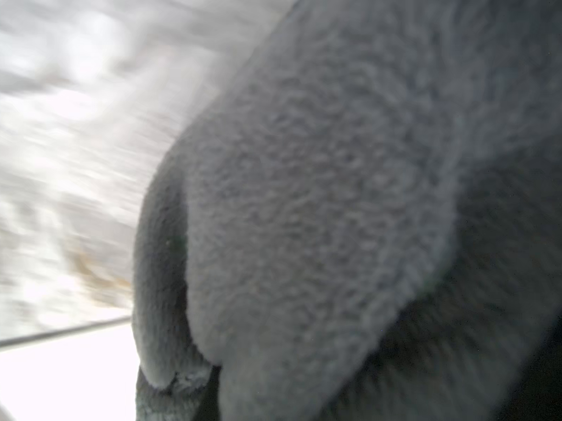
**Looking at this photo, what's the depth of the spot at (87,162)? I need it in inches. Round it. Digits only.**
3

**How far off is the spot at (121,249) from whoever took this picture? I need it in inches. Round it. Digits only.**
4

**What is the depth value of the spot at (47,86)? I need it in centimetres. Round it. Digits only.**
8

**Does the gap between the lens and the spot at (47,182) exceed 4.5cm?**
yes

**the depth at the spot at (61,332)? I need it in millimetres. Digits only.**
110

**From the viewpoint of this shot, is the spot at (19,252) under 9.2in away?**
yes

